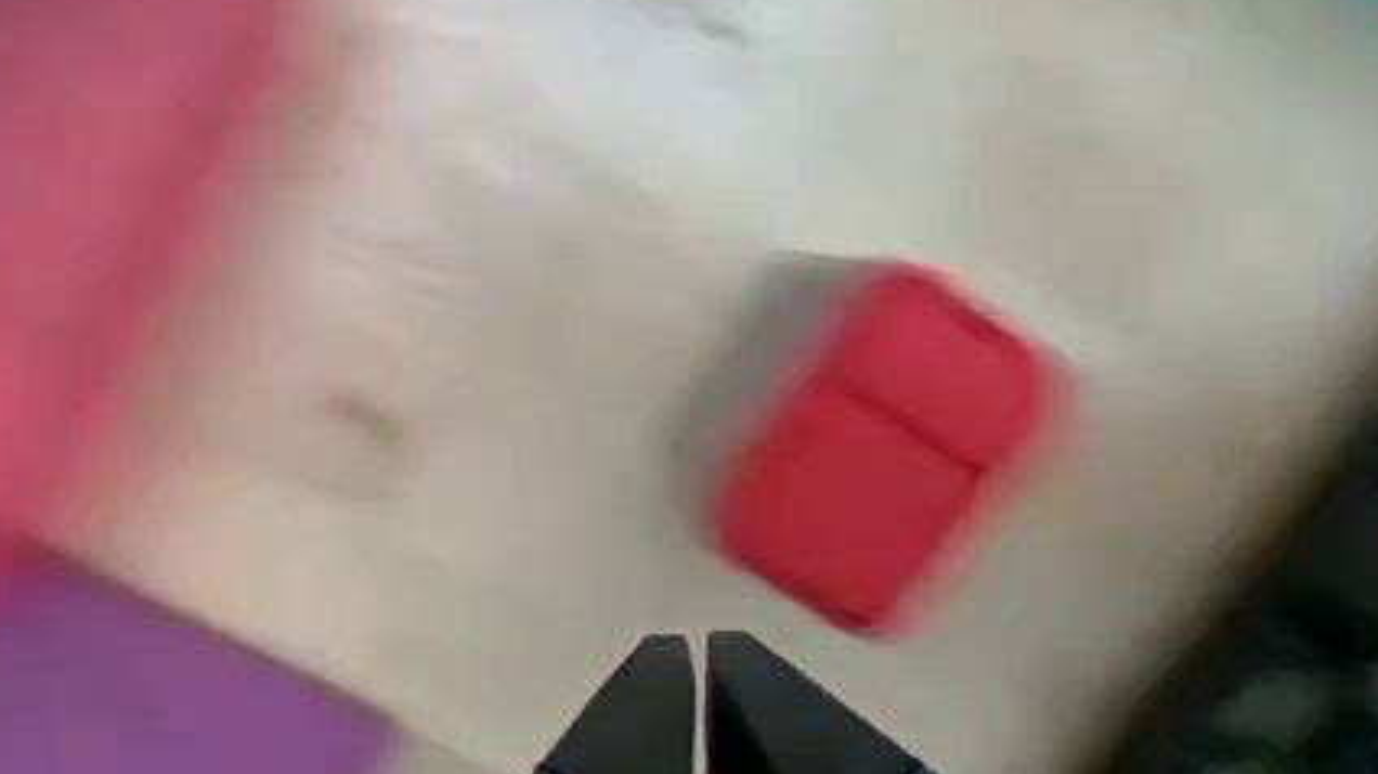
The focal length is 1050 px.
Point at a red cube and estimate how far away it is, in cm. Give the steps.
Position in the image: (879, 443)
Opposite edges: (780, 588), (981, 312)
Apparent span = √((981 - 780)² + (588 - 312)²) = 341 px
Real span ≈ 6.2 cm
Distance = focal length × real span / apparent span = 1050 × 6.2 / 341 = 19.1 cm
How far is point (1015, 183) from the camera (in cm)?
25.7
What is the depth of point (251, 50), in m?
0.25
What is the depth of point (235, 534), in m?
0.28
